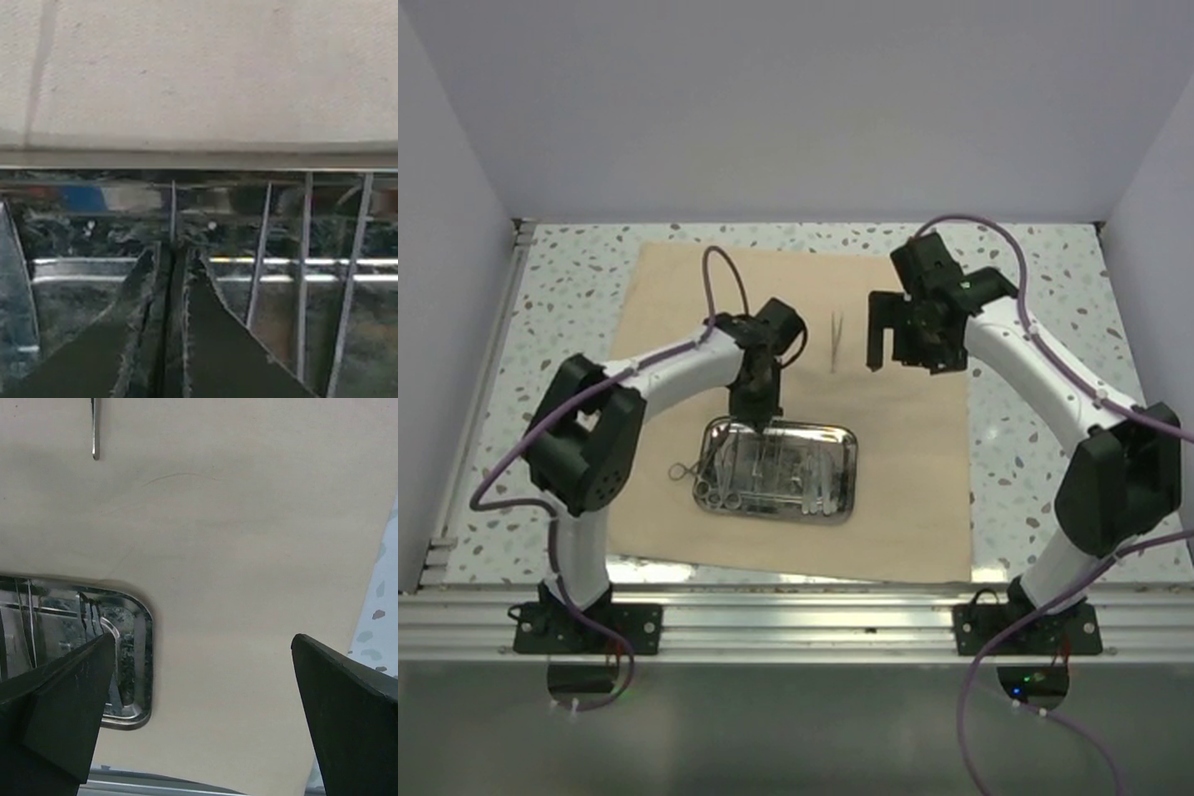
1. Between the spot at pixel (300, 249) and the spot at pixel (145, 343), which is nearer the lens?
spot at pixel (145, 343)
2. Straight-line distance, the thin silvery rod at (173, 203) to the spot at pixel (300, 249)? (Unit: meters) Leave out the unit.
0.031
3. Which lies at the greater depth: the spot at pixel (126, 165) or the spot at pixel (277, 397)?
spot at pixel (126, 165)
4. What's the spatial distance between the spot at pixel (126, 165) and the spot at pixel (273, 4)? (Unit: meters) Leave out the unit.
0.043
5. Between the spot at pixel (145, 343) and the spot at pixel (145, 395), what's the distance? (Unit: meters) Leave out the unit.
0.016
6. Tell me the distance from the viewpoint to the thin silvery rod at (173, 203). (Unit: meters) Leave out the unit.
0.157
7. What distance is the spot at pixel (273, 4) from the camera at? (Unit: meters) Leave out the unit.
0.130
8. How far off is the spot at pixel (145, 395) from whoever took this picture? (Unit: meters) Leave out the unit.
0.080
